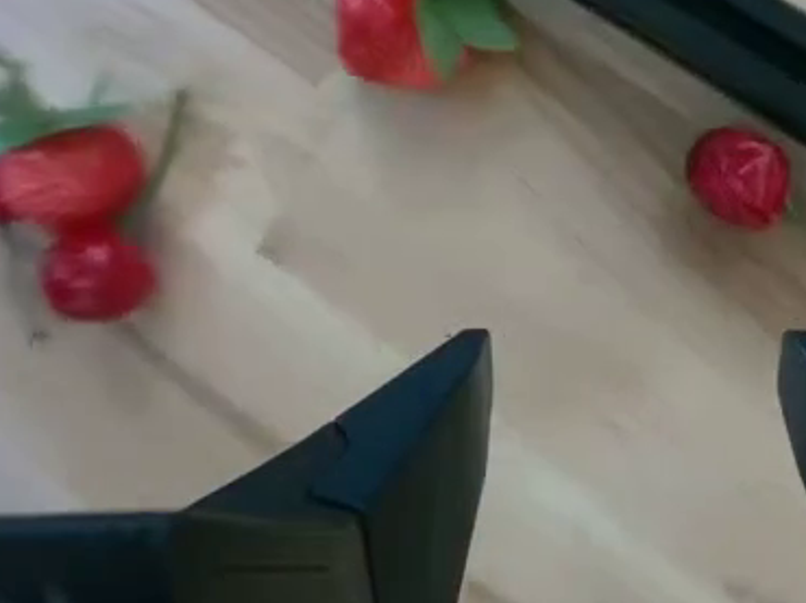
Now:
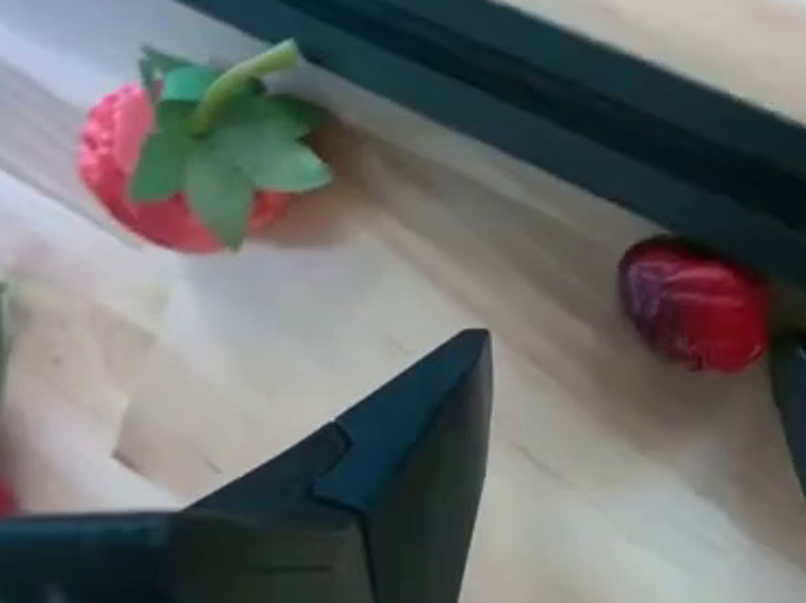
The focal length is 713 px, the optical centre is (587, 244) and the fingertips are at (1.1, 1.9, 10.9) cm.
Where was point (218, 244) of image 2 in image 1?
[431, 80]
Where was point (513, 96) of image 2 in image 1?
[675, 5]
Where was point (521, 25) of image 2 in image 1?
out of view
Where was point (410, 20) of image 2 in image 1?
out of view
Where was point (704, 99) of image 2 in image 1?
out of view
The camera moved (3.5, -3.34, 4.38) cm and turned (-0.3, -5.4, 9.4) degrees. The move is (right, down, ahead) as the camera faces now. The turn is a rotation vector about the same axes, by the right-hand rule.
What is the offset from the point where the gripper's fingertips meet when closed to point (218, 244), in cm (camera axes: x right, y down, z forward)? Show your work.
Same point in image 1: (431, 80)
Lens distortion: small
With the camera's turn undone = (431, 80) rotated by (0.3, 5.4, -9.4) degrees = (475, 101)
Disparity in x = 475 - 218 = 257 px
Pixels from centre = 475 - 587 = -112 px
Depth = (focal length · move right - pixels from centre · move ahead) / disparity = (713 · 3.5 - (-112) · 4.38) / 257 = (2495.5 - (-490.56)) / 257 = 2986.06 / 257 = 11.6 cm
Right of the camera = (x - centre x) · depth / focal length = (218 - 587) · 11.6 / 713 = -6.0 cm
Down from the camera = (y - centre y) · depth / focal length = (244 - 244) · 11.6 / 713 = 0.0 cm
Offset = (right, down, depth) - fingertips = (-6.0, 0.0, 11.6) - (1.1, 1.9, 10.9) = (-7.1, -1.9, 0.7) cm
Between the fingers? no
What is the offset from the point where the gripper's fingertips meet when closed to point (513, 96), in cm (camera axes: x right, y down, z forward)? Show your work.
Same point in image 1: (675, 5)
Lens distortion: small
With the camera's turn undone = (675, 5) rotated by (0.3, 5.4, -9.4) degrees = (703, -19)
Disparity in x = 703 - 513 = 190 px
Pixels from centre = 703 - 587 = 116 px
Depth = (focal length · move right - pixels from centre · move ahead) / disparity = (713 · 3.5 - 116 · 4.38) / 190 = (2495.5 - 508.08) / 190 = 1987.42 / 190 = 10.5 cm
Right of the camera = (x - centre x) · depth / focal length = (513 - 587) · 10.5 / 713 = -1.1 cm
Down from the camera = (y - centre y) · depth / focal length = (96 - 244) · 10.5 / 713 = -2.2 cm
Offset = (right, down, depth) - fingertips = (-1.1, -2.2, 10.5) - (1.1, 1.9, 10.9) = (-2.2, -4.1, -0.4) cm
Between the fingers? no
